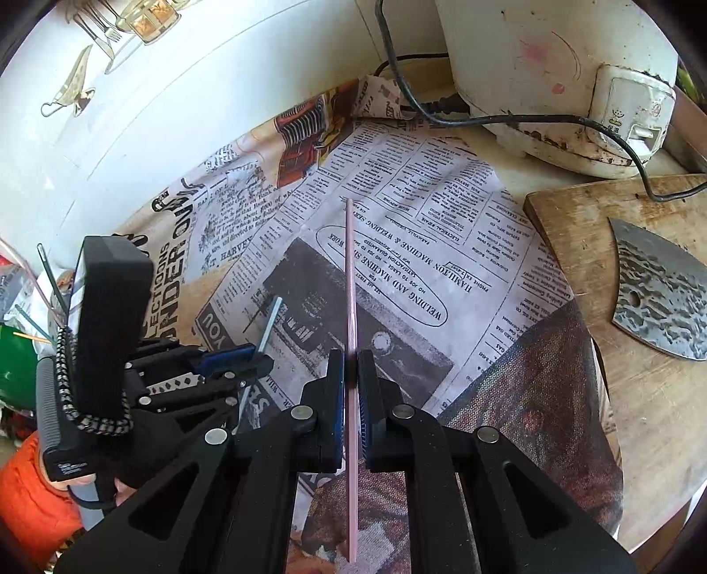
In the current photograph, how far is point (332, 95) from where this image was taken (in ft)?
0.84

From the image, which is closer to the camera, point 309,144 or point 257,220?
point 257,220

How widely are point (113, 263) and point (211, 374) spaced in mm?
123

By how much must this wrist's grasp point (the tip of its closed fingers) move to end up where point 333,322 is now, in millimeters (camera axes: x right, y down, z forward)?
(-10, -14, 74)

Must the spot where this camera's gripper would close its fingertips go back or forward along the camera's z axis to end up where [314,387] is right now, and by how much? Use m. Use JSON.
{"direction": "back", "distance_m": 0.036}

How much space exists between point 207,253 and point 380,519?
12.67 inches

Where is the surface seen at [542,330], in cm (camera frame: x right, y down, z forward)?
(12.6, 2.5, 14.1)

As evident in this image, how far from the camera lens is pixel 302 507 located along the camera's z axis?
6.13 inches

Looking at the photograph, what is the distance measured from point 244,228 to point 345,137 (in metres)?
0.16

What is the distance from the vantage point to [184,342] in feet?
0.85

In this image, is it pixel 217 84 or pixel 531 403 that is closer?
pixel 531 403

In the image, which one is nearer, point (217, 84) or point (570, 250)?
point (570, 250)

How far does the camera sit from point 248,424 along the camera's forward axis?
0.647 ft

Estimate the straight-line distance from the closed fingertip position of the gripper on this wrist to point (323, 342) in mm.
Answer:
74

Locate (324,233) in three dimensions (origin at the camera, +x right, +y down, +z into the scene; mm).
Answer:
(-19, -52, 238)

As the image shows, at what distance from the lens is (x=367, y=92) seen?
25.1 cm

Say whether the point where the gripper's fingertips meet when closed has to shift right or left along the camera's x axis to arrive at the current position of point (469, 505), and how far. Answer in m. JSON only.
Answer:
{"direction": "right", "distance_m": 0.033}

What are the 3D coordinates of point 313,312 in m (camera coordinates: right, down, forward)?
(-0.025, 0.016, 0.213)

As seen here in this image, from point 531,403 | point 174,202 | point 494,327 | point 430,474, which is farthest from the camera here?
point 174,202

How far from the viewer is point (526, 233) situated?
16.6cm

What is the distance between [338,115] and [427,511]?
1.228 ft

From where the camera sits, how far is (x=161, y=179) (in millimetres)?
321

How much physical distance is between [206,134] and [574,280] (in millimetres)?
423

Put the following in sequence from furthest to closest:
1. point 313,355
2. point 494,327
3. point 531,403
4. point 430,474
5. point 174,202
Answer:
point 174,202, point 313,355, point 494,327, point 531,403, point 430,474

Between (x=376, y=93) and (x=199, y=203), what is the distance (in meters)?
0.30

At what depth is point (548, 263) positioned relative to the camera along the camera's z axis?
0.15 meters

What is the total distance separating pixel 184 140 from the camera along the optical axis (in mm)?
284
